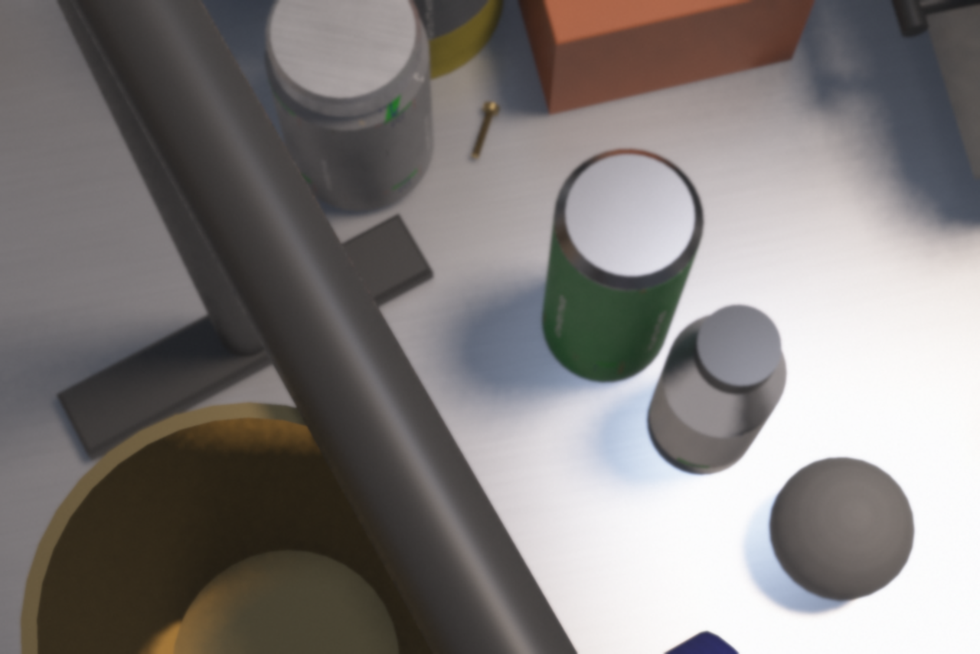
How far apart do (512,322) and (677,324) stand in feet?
0.228

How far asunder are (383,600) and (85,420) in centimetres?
36.2

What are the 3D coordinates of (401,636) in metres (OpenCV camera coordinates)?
(-0.019, 0.068, 0.399)

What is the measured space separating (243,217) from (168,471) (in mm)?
56

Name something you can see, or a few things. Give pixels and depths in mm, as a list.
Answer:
- can (619,263): 632 mm
- bolt (485,124): 786 mm

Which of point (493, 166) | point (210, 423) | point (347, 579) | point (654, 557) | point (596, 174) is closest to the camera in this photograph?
point (210, 423)

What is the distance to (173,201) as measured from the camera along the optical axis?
57.4 centimetres

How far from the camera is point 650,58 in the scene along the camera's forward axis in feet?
2.494

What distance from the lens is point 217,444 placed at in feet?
1.156

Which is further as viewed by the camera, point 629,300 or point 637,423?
point 637,423

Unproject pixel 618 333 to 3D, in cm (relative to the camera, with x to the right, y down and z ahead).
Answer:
(4.8, 0.2, 68.4)

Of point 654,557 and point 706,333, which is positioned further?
point 654,557

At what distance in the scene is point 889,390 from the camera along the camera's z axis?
758 millimetres

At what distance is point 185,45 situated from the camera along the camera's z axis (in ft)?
1.124

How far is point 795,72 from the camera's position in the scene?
79.9 centimetres

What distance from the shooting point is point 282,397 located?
0.756m

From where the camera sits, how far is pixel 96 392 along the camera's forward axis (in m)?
0.743

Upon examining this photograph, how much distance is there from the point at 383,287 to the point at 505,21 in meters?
0.138
